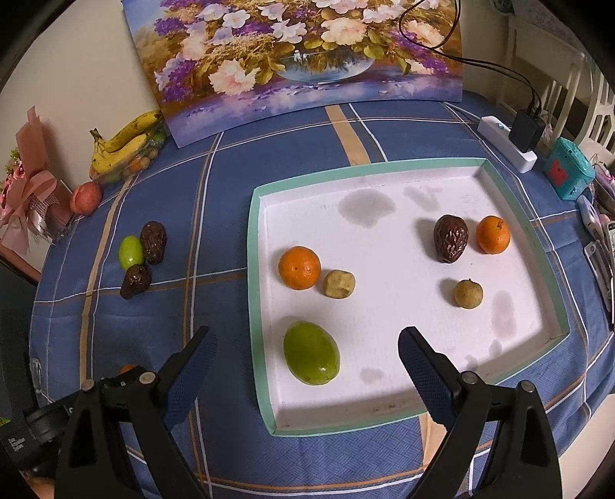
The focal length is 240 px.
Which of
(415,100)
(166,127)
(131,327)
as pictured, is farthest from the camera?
(166,127)

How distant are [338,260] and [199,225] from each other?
0.176 m

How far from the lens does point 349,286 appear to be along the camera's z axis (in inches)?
7.34

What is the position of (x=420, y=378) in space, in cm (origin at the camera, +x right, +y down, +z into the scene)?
(4.7, 4.7, 8.1)

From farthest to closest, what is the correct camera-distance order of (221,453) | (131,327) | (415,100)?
(415,100), (131,327), (221,453)

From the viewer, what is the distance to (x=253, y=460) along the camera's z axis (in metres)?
0.147

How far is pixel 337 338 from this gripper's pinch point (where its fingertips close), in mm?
67

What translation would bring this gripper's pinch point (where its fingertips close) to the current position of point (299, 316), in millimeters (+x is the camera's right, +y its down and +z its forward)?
(-7, 9, 71)

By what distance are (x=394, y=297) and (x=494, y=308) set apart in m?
0.105

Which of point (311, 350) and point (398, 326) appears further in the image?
point (398, 326)

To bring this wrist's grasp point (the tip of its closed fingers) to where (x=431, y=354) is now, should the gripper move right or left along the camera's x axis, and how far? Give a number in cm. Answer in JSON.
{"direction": "right", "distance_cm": 4.8}

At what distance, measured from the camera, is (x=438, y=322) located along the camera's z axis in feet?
0.577

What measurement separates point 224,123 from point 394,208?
1.120 ft

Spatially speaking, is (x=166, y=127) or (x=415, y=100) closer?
(x=415, y=100)

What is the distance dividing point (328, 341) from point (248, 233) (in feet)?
0.394

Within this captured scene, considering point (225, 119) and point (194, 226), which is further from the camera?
point (225, 119)

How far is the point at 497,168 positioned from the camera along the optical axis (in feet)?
0.782

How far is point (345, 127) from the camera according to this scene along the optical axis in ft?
1.008

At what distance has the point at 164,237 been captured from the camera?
10.37 inches

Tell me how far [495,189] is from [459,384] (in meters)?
0.273

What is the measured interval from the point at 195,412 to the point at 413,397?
0.195m

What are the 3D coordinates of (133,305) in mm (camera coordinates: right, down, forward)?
(-217, 53, 236)

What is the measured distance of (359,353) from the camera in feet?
0.584

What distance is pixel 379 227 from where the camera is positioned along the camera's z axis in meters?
0.226

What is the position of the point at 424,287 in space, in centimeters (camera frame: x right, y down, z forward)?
(10.6, 2.1, 19.2)

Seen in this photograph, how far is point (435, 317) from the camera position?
0.585ft

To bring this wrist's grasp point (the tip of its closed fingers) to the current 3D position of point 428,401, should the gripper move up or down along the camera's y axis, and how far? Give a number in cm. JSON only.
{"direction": "down", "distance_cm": 1.7}
